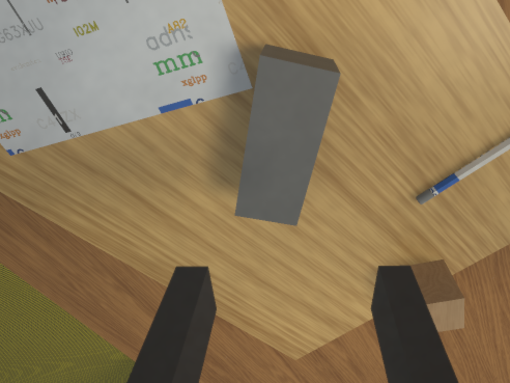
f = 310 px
* **lateral correction for the cube located at column 441, row 295:** right
* **lateral correction for the pencil:** right
* **lateral correction for the point at column 141, row 115:** left
* **in-plane offset from the gripper axis to the block located at column 284, row 133:** left 0.3 inches, up 0.6 inches
